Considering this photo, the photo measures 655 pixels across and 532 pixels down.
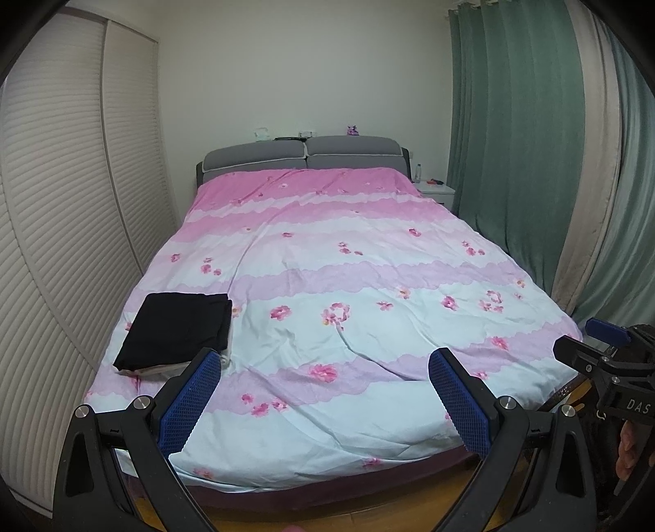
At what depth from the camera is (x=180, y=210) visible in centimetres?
220.5

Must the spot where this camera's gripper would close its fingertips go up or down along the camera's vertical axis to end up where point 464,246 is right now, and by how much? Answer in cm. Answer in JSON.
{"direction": "up", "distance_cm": 17.4}

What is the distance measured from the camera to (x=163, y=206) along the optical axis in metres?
1.961

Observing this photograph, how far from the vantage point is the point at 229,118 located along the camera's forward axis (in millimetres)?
1816

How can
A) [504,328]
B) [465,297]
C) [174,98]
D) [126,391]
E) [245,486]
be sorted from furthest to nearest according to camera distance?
[174,98] → [465,297] → [504,328] → [126,391] → [245,486]

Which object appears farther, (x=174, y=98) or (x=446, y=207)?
(x=446, y=207)

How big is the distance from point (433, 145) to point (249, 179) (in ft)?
6.183

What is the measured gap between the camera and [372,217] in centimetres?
121.5

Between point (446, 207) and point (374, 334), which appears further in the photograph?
point (446, 207)

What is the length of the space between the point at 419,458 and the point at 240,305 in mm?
682

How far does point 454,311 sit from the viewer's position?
2.387ft

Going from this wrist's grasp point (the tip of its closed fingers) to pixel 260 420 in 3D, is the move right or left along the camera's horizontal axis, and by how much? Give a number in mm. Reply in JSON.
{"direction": "left", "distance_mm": 132}

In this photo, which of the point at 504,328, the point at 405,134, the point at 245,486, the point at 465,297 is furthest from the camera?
the point at 405,134

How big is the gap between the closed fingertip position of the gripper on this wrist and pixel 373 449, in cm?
42.9

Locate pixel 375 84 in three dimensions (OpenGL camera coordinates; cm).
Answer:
(48.8, 179.3, -179.8)

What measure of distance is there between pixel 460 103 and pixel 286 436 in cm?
277.7

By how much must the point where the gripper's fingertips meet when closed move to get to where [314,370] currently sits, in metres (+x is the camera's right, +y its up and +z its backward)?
(-0.019, -0.189, -0.456)

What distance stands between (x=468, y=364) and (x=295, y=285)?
0.581 metres

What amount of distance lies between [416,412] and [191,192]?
8.199ft

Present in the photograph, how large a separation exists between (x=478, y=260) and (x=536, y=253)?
102.2cm

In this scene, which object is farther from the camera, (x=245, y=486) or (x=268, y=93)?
(x=268, y=93)

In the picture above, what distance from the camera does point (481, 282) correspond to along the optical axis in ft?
2.695

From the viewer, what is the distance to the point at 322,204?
4.446 ft

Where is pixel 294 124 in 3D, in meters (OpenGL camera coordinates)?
(-0.255, 1.383, -1.963)

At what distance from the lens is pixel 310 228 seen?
3.672 ft

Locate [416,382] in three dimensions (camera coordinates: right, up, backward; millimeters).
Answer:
(221, -245, -532)

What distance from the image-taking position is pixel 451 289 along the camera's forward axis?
805mm
